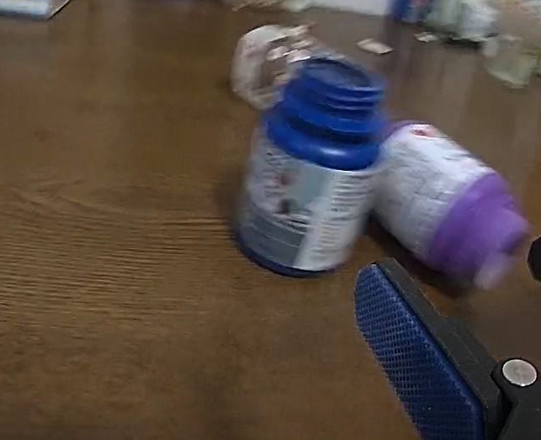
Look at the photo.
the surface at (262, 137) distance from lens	24.2 cm
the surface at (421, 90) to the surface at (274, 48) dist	24.4 cm
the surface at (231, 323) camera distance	23.0 cm
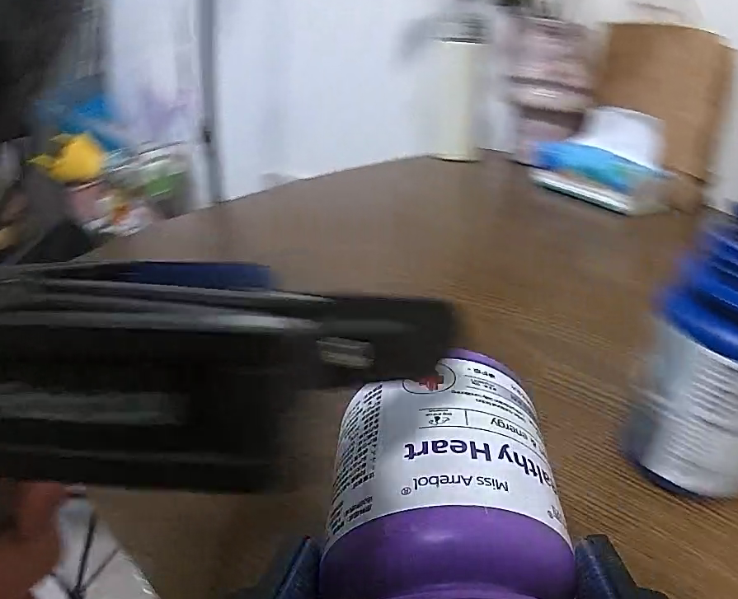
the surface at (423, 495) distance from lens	9.6 cm
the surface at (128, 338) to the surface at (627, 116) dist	63.1 cm
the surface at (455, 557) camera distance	8.4 cm
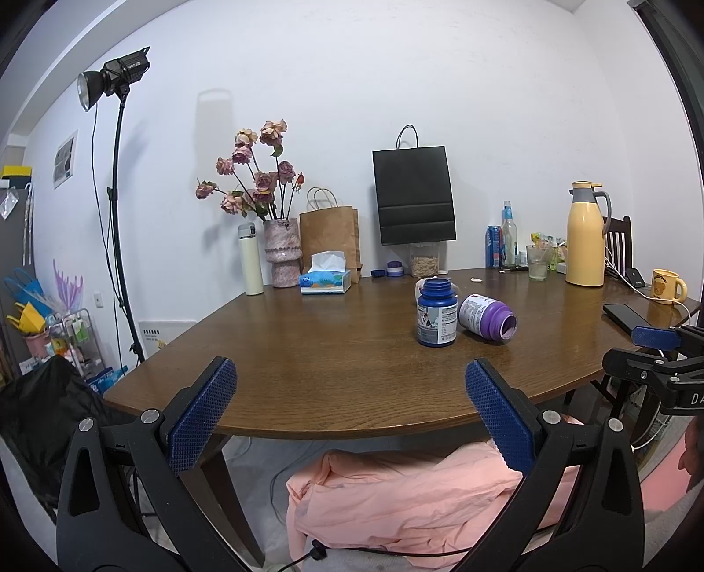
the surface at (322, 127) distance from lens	90.4 cm
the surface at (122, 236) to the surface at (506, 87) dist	197.1 cm
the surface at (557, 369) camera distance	26.4 cm
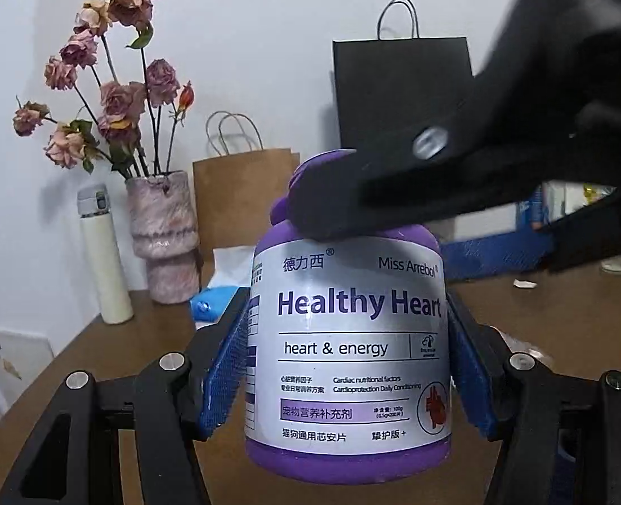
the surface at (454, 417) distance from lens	28.4 cm
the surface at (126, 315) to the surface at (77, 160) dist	27.4 cm
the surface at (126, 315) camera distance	54.6 cm
